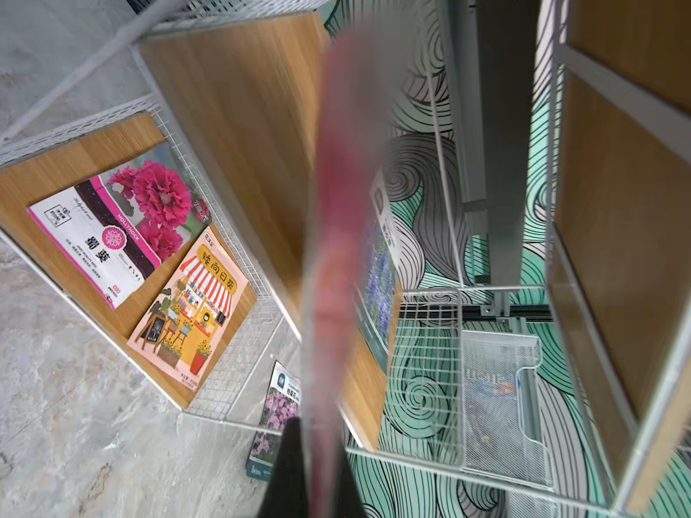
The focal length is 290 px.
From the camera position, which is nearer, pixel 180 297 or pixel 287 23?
pixel 287 23

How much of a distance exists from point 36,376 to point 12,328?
4.7 cm

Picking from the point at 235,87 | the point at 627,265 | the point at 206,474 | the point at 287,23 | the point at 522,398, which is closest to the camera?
the point at 235,87

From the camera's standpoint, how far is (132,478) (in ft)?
0.973

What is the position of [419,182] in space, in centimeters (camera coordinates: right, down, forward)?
(12.6, -12.6, 54.1)

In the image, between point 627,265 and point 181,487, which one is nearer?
point 627,265

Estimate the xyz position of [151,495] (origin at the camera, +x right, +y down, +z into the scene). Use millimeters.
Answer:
(-226, 259, 313)

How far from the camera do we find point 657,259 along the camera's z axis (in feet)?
0.486

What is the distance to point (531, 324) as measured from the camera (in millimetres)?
775

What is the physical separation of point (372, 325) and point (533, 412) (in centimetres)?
55.2

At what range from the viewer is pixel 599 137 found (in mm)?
193

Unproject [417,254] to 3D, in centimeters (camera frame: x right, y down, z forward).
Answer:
(16.1, -0.9, 70.6)

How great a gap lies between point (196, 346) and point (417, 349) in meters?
0.626

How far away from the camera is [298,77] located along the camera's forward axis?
0.667ft

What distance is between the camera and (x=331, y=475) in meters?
0.067

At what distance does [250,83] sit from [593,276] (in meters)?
0.246

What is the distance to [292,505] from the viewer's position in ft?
0.193

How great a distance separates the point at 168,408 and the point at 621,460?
1.364 feet

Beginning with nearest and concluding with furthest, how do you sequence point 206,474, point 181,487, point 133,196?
point 133,196, point 181,487, point 206,474

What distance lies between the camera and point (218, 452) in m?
0.404

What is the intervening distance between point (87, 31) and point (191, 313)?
1.048 feet

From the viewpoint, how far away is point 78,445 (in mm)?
256
